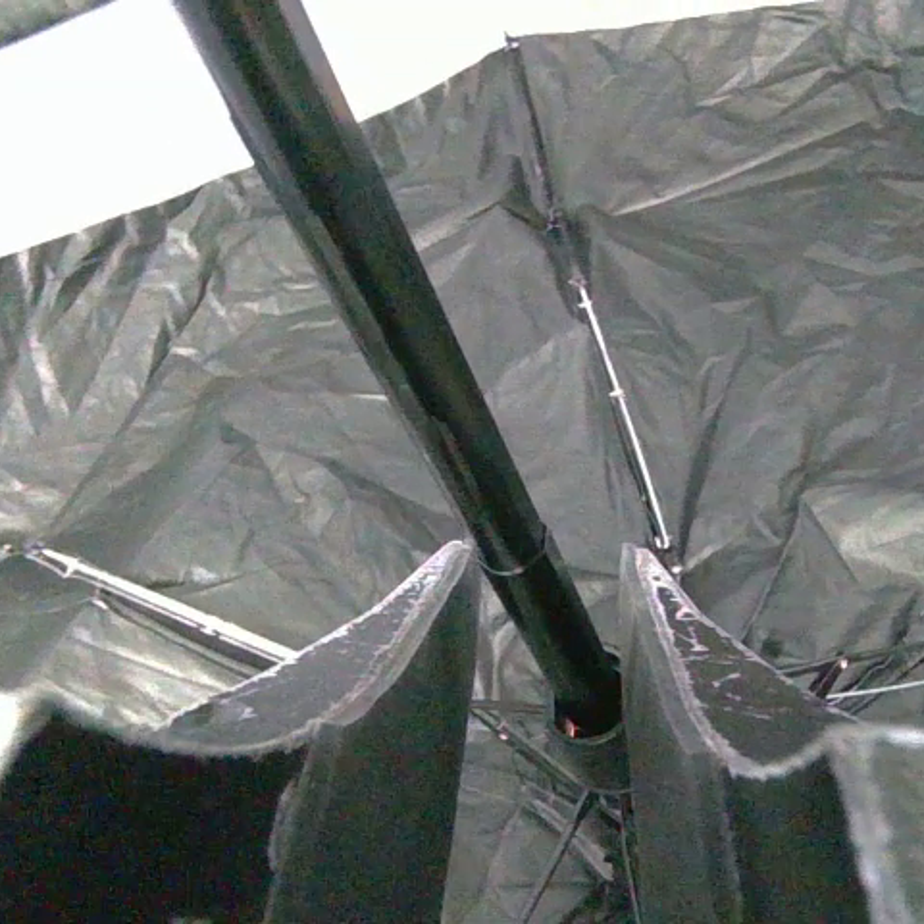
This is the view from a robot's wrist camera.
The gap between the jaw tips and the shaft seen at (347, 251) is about 3.1 inches.
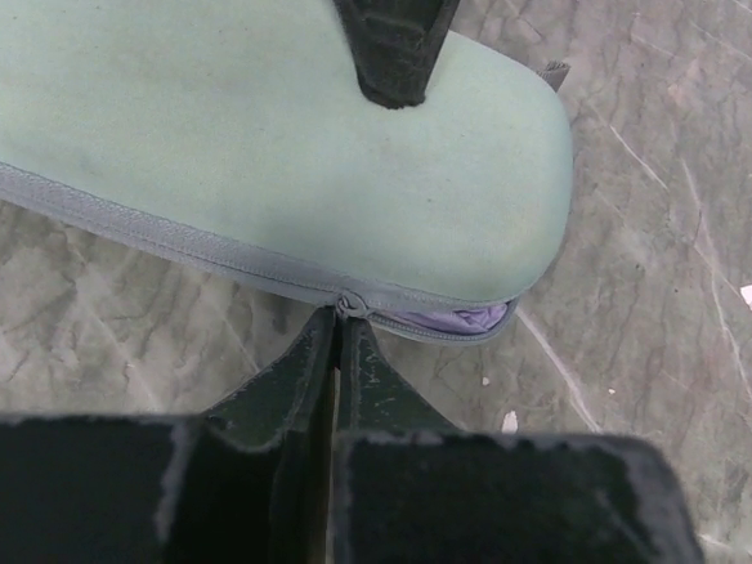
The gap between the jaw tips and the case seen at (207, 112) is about 2.5 inches.
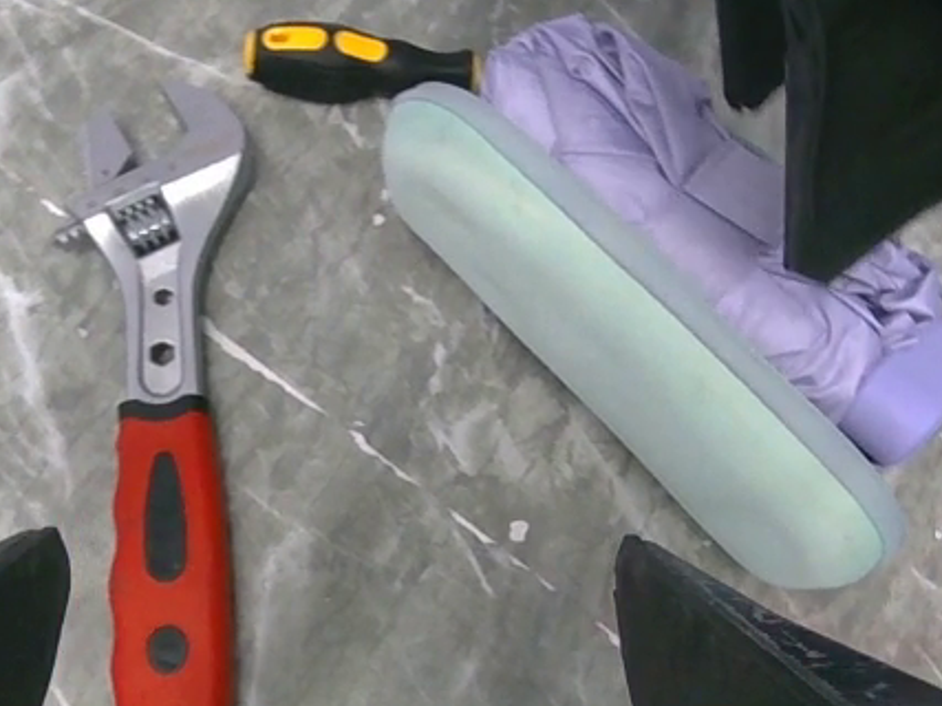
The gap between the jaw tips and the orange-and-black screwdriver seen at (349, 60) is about 9.6 inches.
